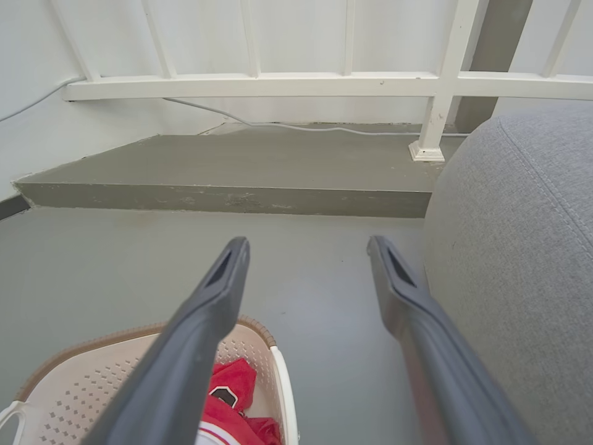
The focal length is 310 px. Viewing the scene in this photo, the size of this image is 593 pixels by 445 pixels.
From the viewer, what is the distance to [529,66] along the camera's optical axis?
28.99 inches

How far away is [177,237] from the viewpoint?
2.215 feet

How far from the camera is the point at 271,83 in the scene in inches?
25.29

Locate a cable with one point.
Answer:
[295,128]

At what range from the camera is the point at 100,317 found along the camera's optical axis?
0.534 metres

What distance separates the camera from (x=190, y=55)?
0.803 meters

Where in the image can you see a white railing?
[298, 87]

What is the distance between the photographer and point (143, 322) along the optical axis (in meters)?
0.523

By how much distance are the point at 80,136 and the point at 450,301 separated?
91.5cm

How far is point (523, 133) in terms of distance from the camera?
0.296m

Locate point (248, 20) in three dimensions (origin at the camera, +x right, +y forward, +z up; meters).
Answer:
(-0.093, 0.578, 0.390)

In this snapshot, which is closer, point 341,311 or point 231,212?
point 341,311

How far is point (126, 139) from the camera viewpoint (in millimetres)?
857

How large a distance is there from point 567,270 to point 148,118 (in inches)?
37.66

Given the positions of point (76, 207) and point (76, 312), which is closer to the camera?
point (76, 312)

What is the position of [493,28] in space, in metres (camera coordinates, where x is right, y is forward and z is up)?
(0.486, 0.723, 0.477)

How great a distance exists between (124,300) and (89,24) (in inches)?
24.39

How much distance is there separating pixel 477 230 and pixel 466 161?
0.099 metres

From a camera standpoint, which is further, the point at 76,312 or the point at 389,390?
the point at 76,312

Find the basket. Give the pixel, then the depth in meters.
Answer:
[82,371], 0.354 meters
